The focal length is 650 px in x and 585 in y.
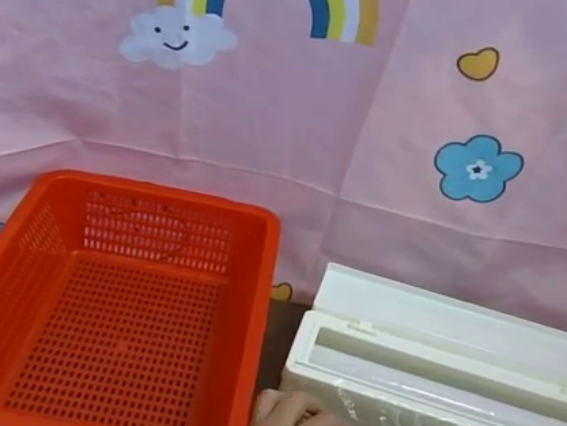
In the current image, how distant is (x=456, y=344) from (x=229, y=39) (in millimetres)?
394

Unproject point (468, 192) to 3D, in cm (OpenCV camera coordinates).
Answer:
(18.5, -2.1, 66.3)

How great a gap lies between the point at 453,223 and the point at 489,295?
12.7 cm

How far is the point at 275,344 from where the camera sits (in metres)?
0.784

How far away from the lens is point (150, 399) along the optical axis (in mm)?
616

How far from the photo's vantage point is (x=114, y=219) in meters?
0.751

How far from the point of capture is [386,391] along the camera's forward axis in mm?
587

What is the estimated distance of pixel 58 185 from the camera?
70.7cm

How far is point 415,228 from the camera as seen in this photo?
2.339 ft

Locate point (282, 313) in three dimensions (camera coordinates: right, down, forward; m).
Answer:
(-0.002, 0.134, 0.778)

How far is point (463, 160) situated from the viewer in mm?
641

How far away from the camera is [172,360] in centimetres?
65.9

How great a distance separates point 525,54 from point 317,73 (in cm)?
17.9

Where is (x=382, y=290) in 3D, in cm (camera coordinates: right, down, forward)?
(10.4, 9.1, 68.6)

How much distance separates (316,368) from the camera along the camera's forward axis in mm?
597
